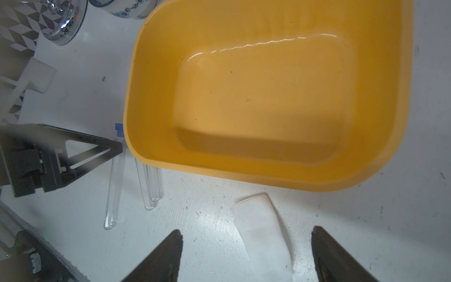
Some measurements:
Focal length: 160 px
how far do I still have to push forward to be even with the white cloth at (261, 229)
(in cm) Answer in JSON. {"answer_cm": 5.5}
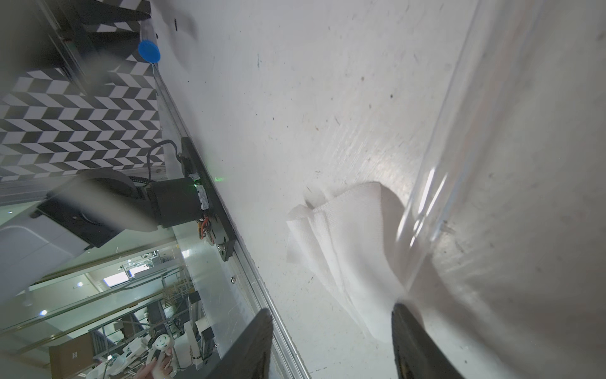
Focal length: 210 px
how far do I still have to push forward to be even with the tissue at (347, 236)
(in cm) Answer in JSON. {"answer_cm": 3.5}
